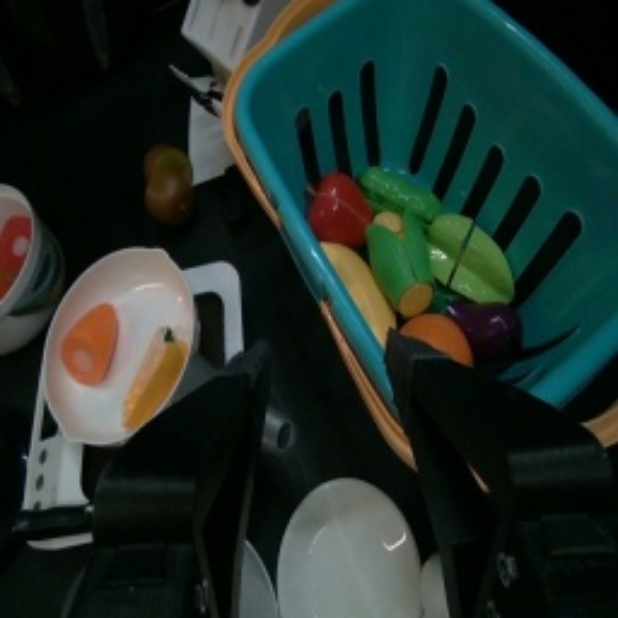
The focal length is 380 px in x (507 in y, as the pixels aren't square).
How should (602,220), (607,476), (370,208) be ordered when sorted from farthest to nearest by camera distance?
(370,208) > (602,220) > (607,476)

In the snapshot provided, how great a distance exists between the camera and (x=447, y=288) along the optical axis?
0.962 feet

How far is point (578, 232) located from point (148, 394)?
293 millimetres

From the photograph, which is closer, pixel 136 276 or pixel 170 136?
pixel 136 276

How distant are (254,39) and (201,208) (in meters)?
0.15

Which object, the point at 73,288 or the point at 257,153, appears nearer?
the point at 257,153

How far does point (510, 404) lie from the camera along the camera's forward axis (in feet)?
0.28

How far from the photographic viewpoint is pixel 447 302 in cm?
29.0

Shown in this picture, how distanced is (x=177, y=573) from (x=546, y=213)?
272 millimetres

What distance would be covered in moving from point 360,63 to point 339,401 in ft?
0.66

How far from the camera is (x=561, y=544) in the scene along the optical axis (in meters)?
0.07

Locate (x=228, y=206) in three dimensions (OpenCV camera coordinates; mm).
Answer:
(-83, -80, 389)

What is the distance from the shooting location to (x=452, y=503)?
10.6 cm

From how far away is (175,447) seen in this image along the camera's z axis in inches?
3.12

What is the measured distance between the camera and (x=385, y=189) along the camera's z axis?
13.02 inches

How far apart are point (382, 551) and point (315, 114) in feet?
0.82

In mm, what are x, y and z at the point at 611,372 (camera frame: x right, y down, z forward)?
(229, 36, 283)

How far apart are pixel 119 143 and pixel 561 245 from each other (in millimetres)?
459

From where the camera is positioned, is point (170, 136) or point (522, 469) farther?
point (170, 136)

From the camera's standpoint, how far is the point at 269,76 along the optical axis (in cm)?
26.4

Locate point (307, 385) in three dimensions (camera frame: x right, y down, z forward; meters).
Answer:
(-0.001, 0.047, 0.314)

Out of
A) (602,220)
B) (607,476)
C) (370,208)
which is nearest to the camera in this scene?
(607,476)

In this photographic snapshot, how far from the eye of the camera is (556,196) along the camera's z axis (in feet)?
0.79
